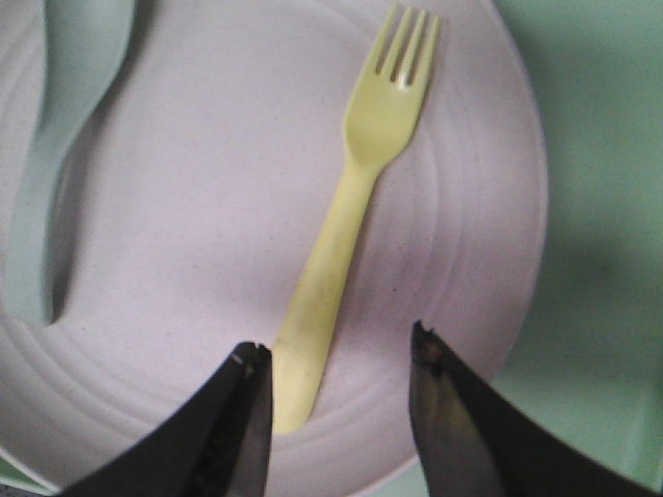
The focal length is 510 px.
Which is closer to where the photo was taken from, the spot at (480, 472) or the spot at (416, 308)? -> the spot at (480, 472)
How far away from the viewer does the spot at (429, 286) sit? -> approx. 0.197 m
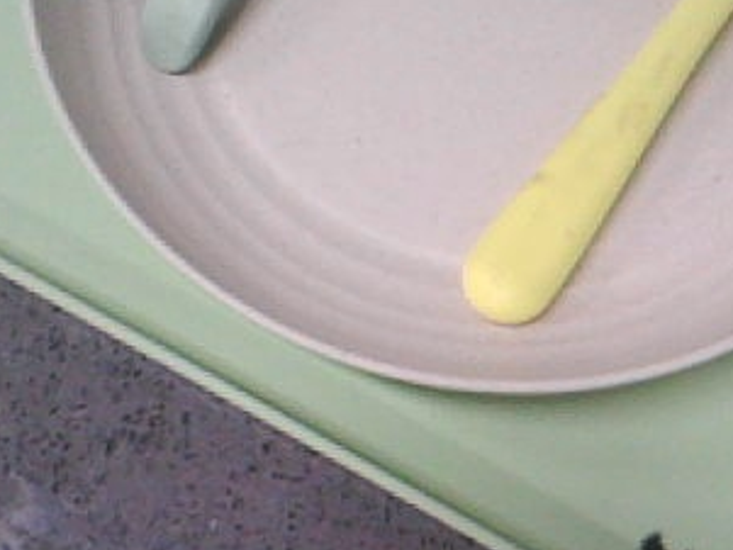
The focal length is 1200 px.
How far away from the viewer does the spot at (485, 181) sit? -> approx. 0.296 m
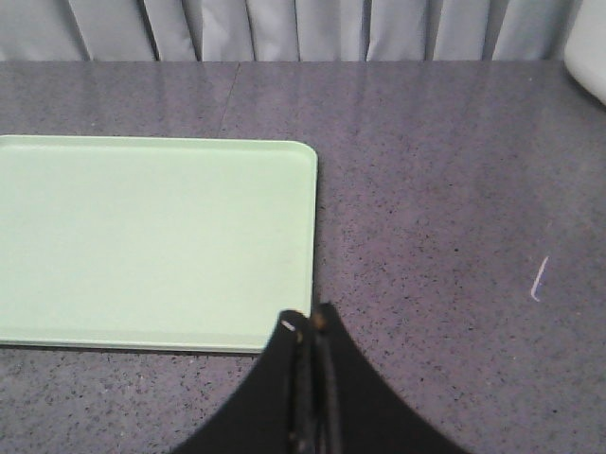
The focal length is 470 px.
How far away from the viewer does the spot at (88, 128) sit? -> approx. 0.560 m
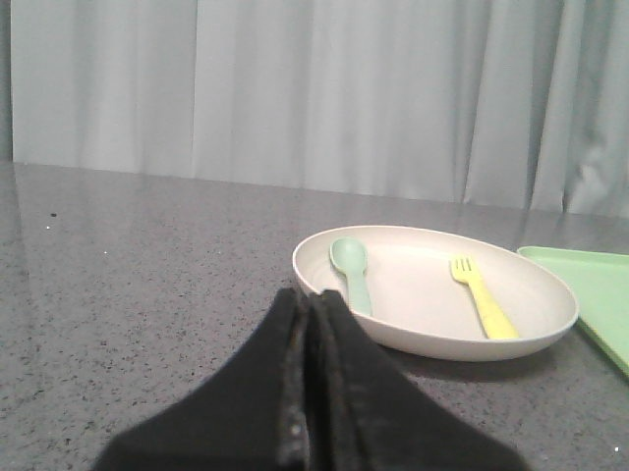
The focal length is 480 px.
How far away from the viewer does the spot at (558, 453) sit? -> approx. 0.249 m
